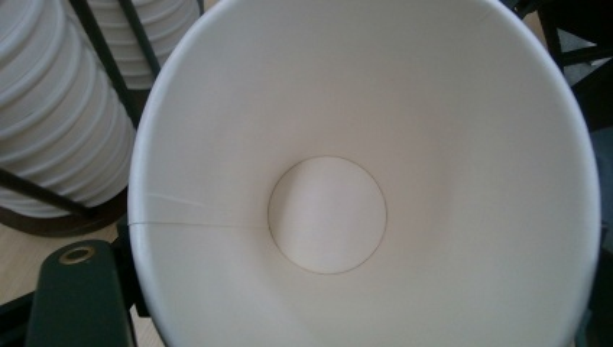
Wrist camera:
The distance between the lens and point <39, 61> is eleven centimetres.
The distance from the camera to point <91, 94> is fifteen centimetres.
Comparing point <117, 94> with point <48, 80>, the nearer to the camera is point <48, 80>.
